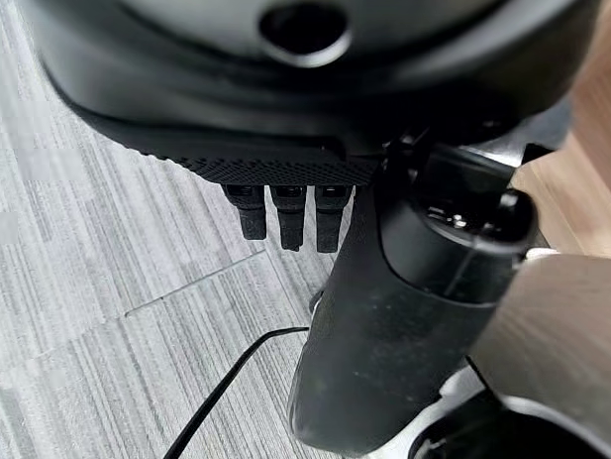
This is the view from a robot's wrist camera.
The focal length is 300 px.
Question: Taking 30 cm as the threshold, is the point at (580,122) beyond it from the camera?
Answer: Yes.

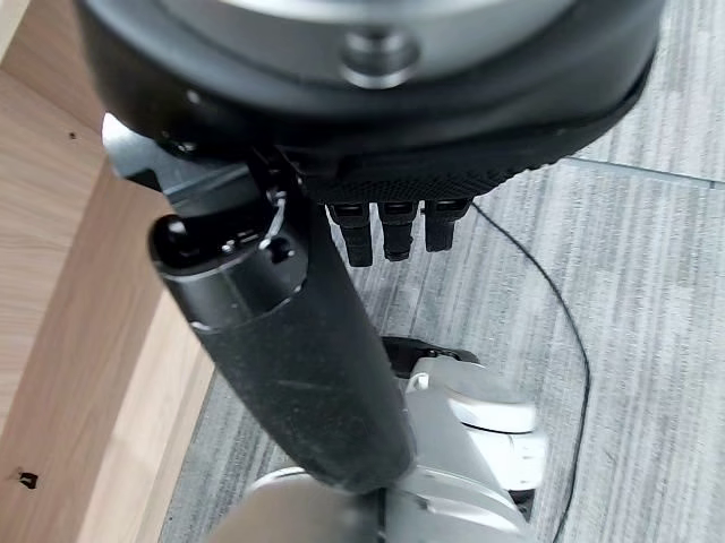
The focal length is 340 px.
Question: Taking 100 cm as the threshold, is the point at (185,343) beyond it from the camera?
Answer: No.

